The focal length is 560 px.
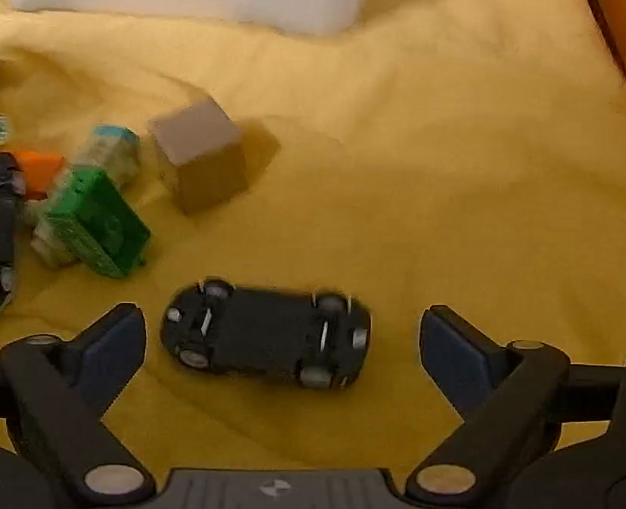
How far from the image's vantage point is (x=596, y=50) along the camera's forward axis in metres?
0.27

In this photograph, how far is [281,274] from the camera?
19.4 cm

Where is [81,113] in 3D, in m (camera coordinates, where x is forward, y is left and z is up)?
(0.247, 0.110, 0.065)

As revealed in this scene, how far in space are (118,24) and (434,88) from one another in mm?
183

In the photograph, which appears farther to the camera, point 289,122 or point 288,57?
point 288,57

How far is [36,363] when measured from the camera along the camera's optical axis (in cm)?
8.2

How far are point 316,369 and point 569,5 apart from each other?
0.27 metres

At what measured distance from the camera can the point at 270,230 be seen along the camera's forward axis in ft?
0.67

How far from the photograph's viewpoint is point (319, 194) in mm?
212

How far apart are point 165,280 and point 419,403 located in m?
0.10

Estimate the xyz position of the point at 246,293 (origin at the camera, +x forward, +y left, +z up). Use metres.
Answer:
(0.178, 0.021, -0.012)

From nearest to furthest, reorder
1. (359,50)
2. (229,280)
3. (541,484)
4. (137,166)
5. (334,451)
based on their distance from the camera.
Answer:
(541,484) → (334,451) → (229,280) → (137,166) → (359,50)

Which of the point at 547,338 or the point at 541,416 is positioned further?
the point at 547,338

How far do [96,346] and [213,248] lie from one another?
104mm

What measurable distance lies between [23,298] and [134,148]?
7.6 centimetres

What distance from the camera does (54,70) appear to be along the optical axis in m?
0.26

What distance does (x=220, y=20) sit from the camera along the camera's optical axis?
289 mm

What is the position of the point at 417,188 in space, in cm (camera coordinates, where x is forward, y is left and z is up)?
(21.2, -4.0, 2.4)

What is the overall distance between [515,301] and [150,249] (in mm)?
131

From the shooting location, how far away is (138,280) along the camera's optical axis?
0.19 metres

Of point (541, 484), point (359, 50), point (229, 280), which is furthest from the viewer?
point (359, 50)

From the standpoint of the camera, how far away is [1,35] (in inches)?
11.39

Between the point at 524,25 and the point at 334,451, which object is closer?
the point at 334,451
